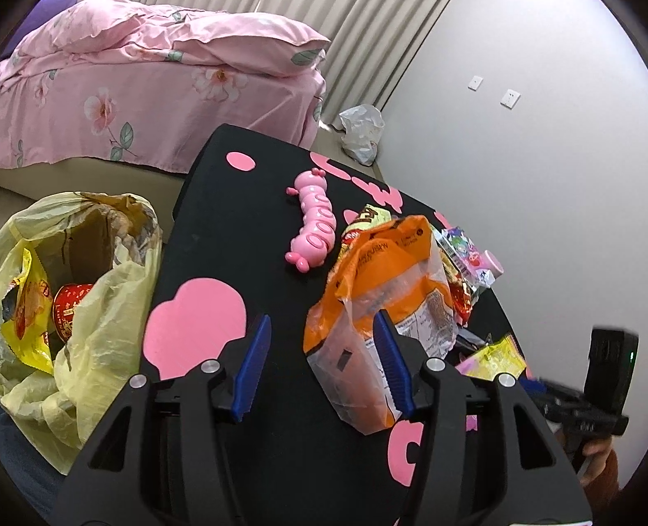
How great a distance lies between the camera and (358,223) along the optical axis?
26.3 centimetres

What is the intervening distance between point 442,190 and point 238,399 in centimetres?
122.1

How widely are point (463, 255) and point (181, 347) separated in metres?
0.37

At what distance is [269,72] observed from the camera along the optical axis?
35.9 centimetres

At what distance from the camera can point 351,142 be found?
170.8 cm

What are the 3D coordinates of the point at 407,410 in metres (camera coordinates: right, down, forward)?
(0.026, 0.045, 0.065)

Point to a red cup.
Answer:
(70, 307)

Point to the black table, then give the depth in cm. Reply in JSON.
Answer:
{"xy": [240, 250], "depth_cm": 19.7}

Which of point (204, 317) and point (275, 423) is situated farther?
point (204, 317)

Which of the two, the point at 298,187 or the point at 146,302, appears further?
the point at 298,187

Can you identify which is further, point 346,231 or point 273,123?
point 273,123

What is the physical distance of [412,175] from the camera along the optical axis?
1.33 meters

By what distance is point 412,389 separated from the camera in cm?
6.9

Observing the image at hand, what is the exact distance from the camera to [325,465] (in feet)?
0.38

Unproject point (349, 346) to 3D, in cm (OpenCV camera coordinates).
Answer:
(1.4, 4.5, 13.2)

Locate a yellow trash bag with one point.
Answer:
[97, 323]

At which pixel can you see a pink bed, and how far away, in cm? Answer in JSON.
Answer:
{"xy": [158, 98], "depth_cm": 34.7}

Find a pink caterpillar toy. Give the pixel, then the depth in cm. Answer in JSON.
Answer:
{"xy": [312, 225], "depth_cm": 22.8}

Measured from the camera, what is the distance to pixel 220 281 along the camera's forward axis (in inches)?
6.62

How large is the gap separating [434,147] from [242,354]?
1.42 metres

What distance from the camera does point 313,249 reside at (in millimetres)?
207
